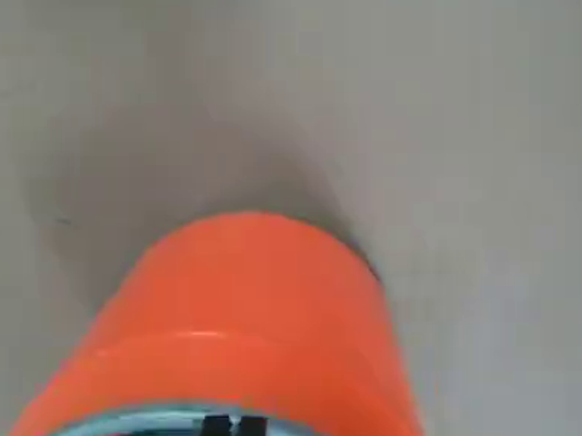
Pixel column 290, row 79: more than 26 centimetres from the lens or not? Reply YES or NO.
YES

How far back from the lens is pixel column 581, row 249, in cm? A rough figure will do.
37 centimetres

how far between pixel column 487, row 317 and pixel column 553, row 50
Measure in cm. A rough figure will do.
16 centimetres

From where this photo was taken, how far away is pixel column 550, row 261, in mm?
368 millimetres

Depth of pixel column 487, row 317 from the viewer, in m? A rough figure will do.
0.38 metres

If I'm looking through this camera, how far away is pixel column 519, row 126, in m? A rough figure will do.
0.35 metres

